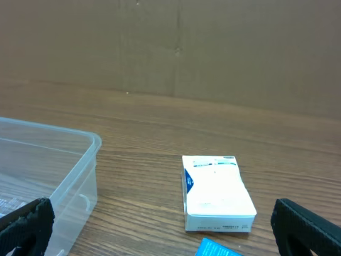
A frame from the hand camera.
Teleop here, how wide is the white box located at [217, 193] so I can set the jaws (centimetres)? 8.0
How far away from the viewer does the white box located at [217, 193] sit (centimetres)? 28.6
